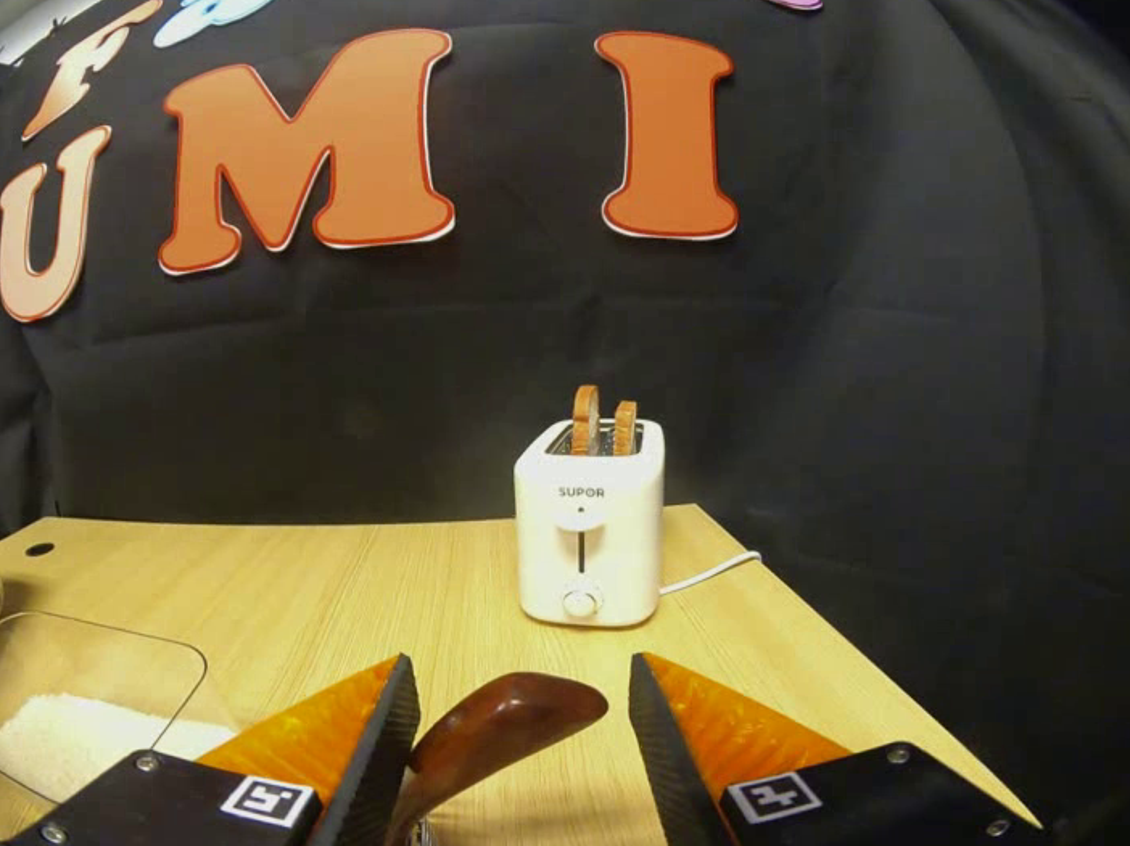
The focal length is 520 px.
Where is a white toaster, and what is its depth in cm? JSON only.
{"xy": [586, 496], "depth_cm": 40.3}
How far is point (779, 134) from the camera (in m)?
0.471
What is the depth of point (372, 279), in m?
0.538
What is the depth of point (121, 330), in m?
0.542
